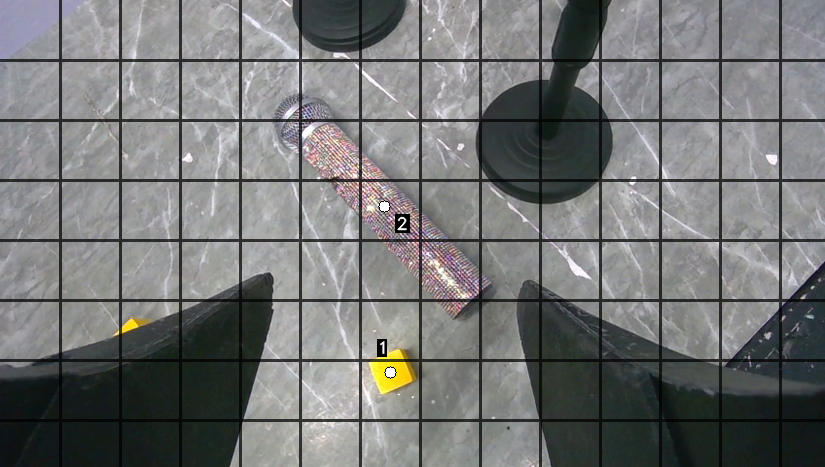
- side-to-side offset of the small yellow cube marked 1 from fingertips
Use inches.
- 0.3 inches left
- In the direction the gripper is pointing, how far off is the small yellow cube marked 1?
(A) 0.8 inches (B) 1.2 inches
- B
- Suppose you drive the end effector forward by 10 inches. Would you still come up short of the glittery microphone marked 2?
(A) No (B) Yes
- A
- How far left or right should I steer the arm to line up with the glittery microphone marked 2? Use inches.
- 0.6 inches left
